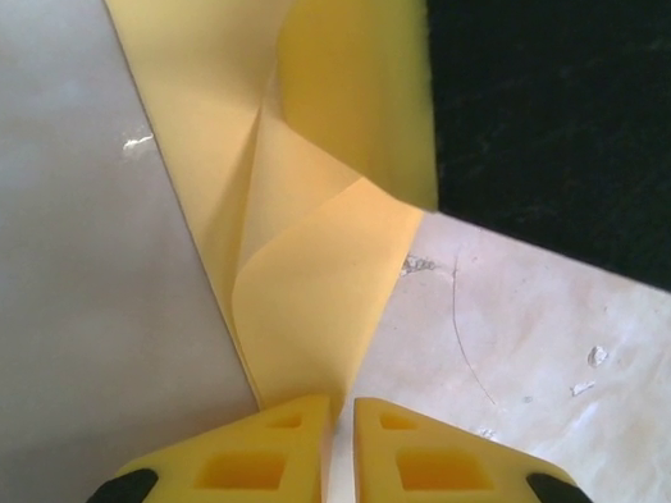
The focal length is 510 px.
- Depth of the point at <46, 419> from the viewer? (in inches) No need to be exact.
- Its depth is about 3 inches.
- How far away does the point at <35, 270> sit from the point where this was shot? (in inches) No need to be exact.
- Looks like 3 inches.
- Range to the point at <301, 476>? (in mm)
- Roughly 63 millimetres.
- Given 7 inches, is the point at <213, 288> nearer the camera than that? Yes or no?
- Yes.
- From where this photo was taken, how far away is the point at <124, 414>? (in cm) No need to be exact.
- Close to 8 centimetres.
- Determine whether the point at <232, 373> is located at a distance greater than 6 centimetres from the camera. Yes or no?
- Yes.
